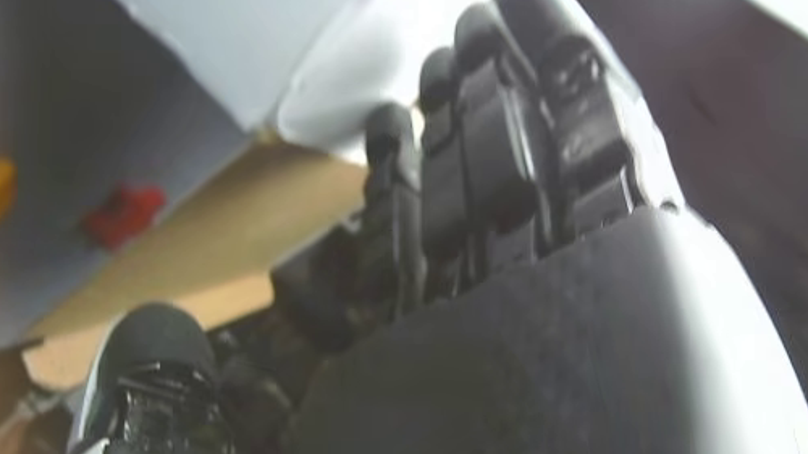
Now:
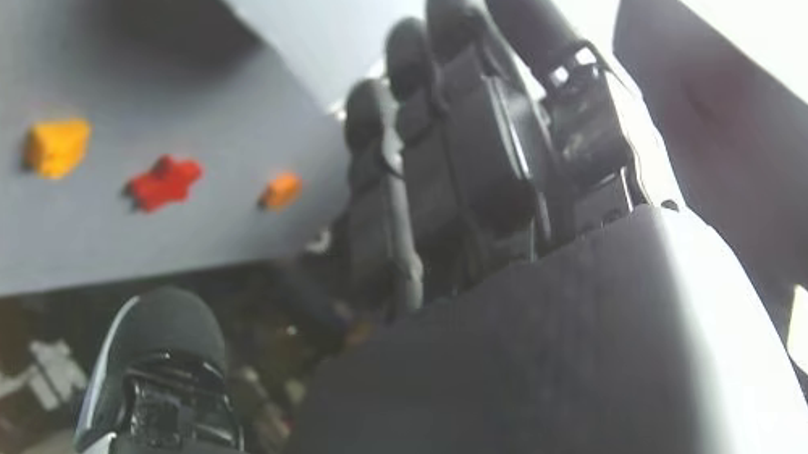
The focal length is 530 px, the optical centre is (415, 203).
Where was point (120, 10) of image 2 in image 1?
[24, 26]
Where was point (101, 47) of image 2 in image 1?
[9, 72]
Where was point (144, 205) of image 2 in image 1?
[103, 244]
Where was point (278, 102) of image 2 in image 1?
hidden
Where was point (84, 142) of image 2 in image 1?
[10, 186]
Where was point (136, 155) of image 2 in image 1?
[82, 190]
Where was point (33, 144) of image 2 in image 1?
out of view
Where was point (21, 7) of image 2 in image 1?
out of view
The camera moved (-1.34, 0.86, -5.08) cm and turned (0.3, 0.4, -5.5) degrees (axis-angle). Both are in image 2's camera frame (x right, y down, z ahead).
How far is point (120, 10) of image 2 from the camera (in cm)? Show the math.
Match in image 1: (24, 26)
Lens distortion: small
With the camera's turn undone = (24, 26) rotated by (-0.3, -0.4, 5.5) degrees = (38, -9)
Parallax in x = 38 - 120 = -82 px
Pixels from centre = 38 - 415 = -377 px
Depth = (focal length * move right - pixels from centre * move ahead) / parallax = (530 * (-1.34) - (-377) * (-5.08)) / (-82) = (-710.2 - 1915.16) / (-82) = -2625.36 / (-82) = 32.0 cm
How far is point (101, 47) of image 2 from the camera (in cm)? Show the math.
Match in image 1: (9, 72)
Lens distortion: small
With the camera's turn undone = (9, 72) rotated by (-0.3, -0.4, 5.5) degrees = (18, 36)
Parallax in x = 18 - 101 = -83 px
Pixels from centre = 18 - 415 = -397 px
Depth = (focal length * move right - pixels from centre * move ahead) / parallax = (530 * (-1.34) - (-397) * (-5.08)) / (-83) = (-710.2 - 2016.76) / (-83) = -2726.96 / (-83) = 32.9 cm
